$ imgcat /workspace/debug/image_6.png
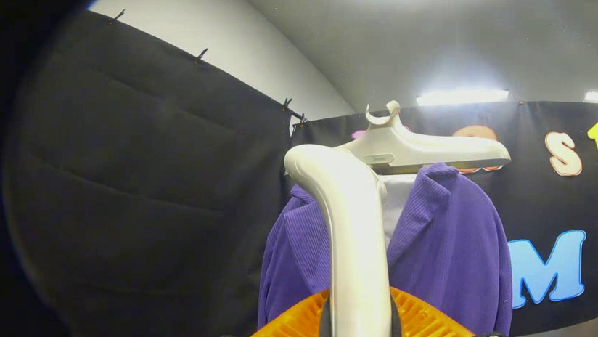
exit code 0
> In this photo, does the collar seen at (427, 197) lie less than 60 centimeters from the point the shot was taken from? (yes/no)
yes
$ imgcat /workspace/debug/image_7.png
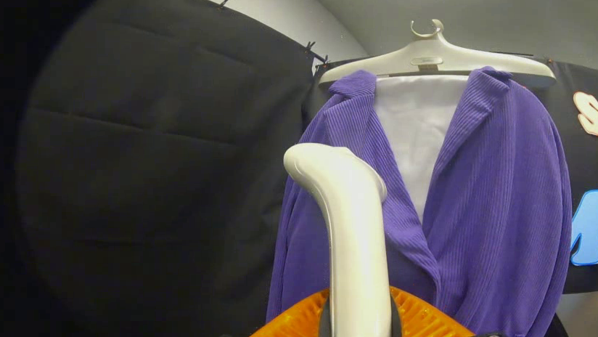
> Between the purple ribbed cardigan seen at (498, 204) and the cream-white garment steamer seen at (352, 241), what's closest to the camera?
cream-white garment steamer
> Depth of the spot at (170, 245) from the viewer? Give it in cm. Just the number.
65.1
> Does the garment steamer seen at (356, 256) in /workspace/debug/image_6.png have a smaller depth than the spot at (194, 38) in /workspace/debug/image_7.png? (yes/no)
yes
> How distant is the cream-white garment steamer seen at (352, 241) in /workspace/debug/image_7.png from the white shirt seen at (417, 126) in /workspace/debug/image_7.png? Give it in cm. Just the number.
20.8
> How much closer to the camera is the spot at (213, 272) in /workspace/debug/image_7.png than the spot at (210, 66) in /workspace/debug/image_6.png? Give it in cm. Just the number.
27.0
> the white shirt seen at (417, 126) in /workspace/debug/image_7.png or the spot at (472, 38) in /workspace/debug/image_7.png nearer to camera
white shirt seen at (417, 126) in /workspace/debug/image_7.png
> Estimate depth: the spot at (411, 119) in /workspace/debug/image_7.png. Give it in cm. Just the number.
26.3
